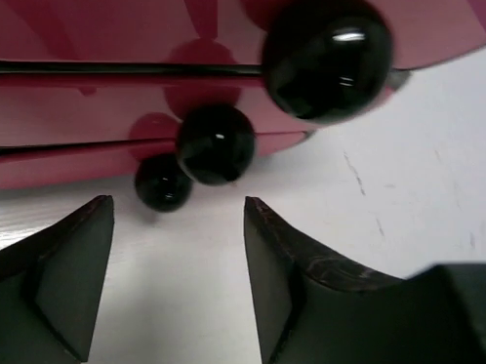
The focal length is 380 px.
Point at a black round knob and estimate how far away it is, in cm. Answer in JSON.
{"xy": [329, 46], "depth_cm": 8.2}
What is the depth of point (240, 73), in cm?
12.2
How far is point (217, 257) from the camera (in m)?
0.231
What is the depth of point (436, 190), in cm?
32.7
